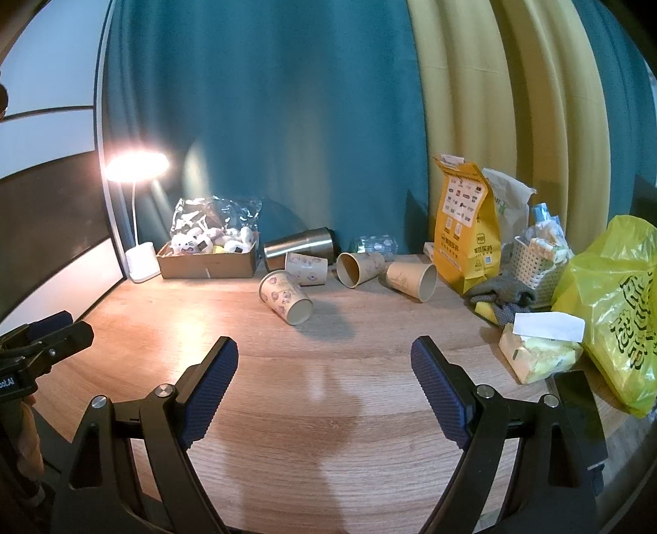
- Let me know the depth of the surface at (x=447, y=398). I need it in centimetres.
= 7.4
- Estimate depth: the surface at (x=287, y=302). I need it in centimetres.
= 39.0
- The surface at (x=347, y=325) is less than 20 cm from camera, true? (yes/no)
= no
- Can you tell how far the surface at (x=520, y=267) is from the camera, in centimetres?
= 39.4
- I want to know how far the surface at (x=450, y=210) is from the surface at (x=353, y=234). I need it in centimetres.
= 25.2
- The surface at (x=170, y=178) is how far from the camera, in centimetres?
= 53.3
